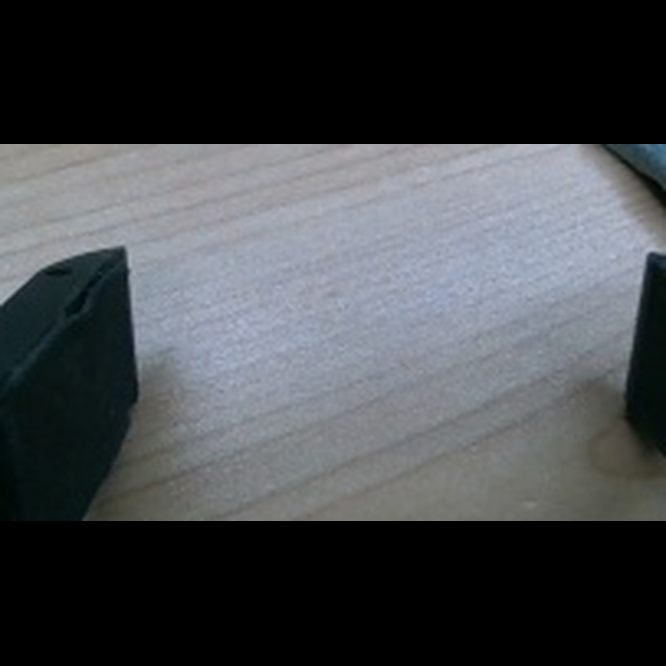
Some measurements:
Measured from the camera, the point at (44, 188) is 119 millimeters away.
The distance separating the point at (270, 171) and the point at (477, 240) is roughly 37 millimeters.
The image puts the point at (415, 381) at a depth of 107 millimeters.
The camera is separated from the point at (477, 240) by 117 millimeters.
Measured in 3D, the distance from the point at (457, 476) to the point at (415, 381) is 15 millimeters.
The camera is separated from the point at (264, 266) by 114 millimeters.
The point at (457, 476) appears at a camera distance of 102 millimeters.
